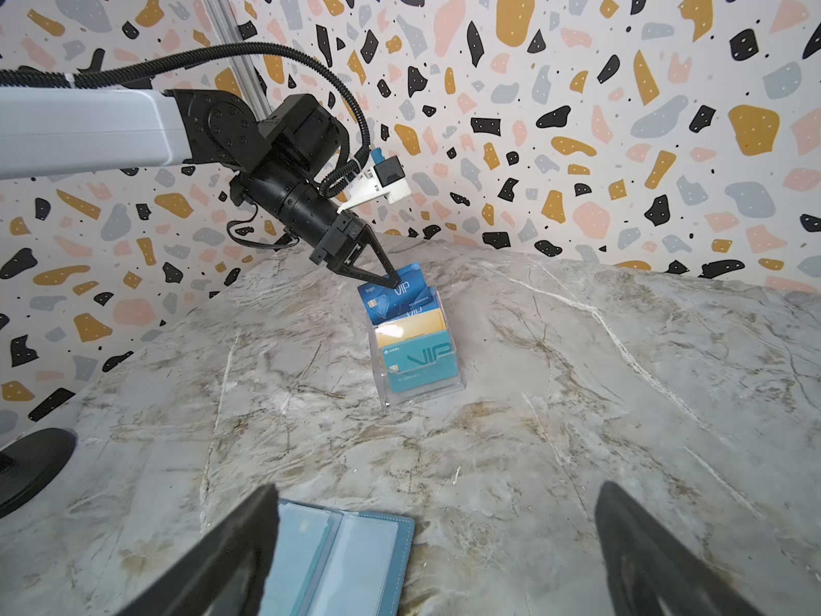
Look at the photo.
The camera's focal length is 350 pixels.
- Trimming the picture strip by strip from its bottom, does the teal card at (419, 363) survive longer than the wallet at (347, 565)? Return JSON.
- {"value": "yes"}
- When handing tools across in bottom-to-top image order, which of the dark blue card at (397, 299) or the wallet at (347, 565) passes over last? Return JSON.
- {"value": "the dark blue card"}
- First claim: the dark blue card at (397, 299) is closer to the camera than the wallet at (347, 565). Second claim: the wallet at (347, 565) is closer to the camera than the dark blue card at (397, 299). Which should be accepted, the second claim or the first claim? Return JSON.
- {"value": "the second claim"}
